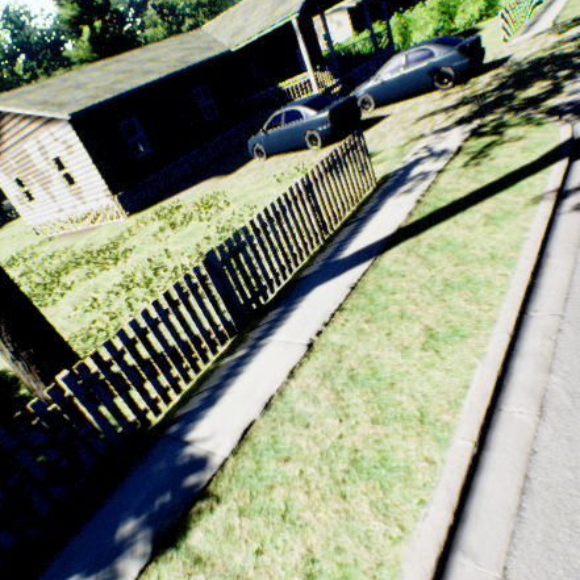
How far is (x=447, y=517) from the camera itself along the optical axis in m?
2.93

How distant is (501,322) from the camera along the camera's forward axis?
4.40m

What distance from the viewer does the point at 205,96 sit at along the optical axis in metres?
25.0

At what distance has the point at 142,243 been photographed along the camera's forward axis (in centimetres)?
1349

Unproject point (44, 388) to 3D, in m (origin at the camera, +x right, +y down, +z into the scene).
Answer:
(-3.49, 1.40, 5.69)

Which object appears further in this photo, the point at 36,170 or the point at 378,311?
the point at 36,170

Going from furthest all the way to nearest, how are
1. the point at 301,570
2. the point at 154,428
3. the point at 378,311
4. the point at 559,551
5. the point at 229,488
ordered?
the point at 378,311, the point at 154,428, the point at 229,488, the point at 301,570, the point at 559,551

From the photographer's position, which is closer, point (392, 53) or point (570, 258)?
point (570, 258)

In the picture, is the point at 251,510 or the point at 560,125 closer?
the point at 251,510

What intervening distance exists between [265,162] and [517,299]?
46.4 ft

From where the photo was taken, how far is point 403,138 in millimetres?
12240

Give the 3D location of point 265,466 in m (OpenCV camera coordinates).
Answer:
(-0.24, 1.66, 3.86)

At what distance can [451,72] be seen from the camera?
1510 centimetres

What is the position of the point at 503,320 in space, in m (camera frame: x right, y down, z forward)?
(2.16, 0.32, 4.42)

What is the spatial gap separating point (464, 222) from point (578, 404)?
358 centimetres

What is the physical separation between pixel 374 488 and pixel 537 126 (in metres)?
8.34

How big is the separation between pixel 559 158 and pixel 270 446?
21.6ft

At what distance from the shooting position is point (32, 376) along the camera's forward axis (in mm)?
5592

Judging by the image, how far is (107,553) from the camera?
3639 mm

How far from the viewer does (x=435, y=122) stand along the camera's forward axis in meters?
12.3

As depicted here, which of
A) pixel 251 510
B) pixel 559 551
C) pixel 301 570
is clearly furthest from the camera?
pixel 251 510

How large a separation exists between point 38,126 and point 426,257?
18.6 meters

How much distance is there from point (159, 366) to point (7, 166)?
2226cm
